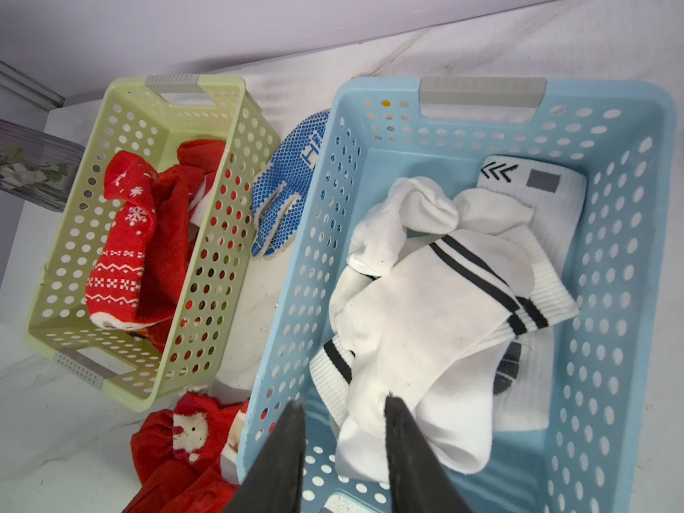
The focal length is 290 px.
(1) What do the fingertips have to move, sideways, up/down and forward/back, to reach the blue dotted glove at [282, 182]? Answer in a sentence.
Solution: 6.9 centimeters to the left, 0.7 centimeters up and 25.9 centimeters forward to get there.
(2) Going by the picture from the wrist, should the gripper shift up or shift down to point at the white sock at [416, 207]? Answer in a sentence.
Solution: The answer is up.
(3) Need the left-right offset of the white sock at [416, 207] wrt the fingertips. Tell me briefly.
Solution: Maybe 6.0 centimeters to the right.
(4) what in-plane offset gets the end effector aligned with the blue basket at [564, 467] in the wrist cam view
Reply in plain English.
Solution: Needs 14.2 centimeters to the right and 11.0 centimeters down to point at the blue basket at [564, 467].
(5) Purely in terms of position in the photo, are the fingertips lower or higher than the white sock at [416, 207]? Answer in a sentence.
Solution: In the photo, the fingertips appear lower than the white sock at [416, 207].
